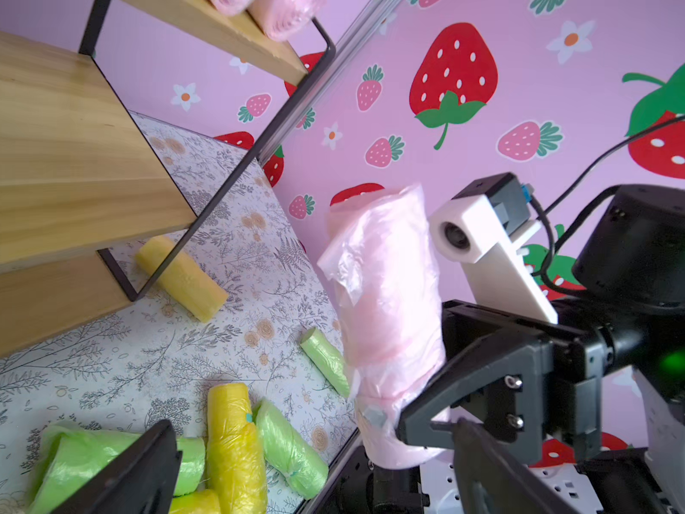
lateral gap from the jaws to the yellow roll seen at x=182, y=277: left 20 centimeters
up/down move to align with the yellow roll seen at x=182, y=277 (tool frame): down 11 centimeters
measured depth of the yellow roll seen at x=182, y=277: 41 centimeters
